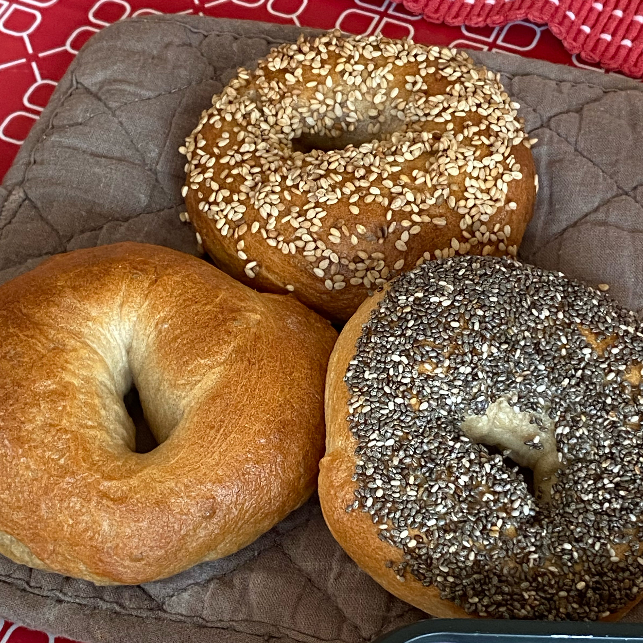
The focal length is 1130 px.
Pick the farther one: the point at [636, 278] or the point at [557, 368]. Reply in plain English.
When the point at [636, 278] and the point at [557, 368] are compared by camera distance, the farther is the point at [636, 278].
How distant is the sesame seed bagel at [355, 166] from the point at [405, 390]? In mm, please. Reply in plain English.
The sesame seed bagel at [355, 166] lies at a distance from the point at [405, 390] of about 75mm.
Depth to the sesame seed bagel at [355, 166], please. In mm, please. Reply in plain English.
The camera sees the sesame seed bagel at [355, 166] at a depth of 337mm.
Please report the distance between the lens and the point at [405, 390]. In mm, please. Reply in plain English.
In this image, the depth of the point at [405, 390] is roughly 301mm.
